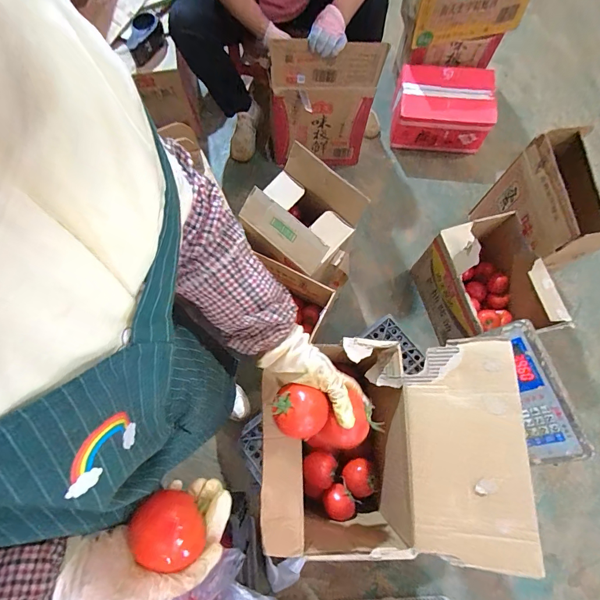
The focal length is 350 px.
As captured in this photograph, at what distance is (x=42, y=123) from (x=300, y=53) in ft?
3.791

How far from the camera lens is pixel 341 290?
55.15 inches

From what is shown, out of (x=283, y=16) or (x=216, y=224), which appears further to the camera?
(x=283, y=16)

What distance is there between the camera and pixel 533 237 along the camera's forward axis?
1084mm

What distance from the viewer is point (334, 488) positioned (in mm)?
673

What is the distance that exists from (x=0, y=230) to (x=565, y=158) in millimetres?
1224

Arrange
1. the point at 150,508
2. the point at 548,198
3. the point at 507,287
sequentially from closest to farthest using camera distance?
the point at 150,508 < the point at 548,198 < the point at 507,287

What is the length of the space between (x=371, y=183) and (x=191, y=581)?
1484 millimetres

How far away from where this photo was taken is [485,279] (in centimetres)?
124.3

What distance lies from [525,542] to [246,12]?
151.4 cm

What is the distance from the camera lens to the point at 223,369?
1.881 feet

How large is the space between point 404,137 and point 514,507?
58.86 inches

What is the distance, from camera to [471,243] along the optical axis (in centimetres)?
102.9

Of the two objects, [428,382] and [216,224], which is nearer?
[216,224]

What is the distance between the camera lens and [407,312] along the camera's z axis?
133.7cm

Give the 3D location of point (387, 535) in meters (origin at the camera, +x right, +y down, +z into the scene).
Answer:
(0.151, 0.408, 0.573)

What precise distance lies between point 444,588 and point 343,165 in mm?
1599

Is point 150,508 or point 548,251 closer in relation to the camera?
point 150,508

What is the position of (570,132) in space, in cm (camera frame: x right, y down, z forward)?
(76.3, -46.2, 105.1)

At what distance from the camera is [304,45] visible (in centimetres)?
108.0

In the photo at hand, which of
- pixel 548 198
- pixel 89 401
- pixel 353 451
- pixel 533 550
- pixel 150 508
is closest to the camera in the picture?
pixel 89 401

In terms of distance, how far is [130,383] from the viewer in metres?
0.254

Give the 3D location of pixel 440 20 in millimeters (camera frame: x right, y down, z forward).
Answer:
(553, -1088, 1504)
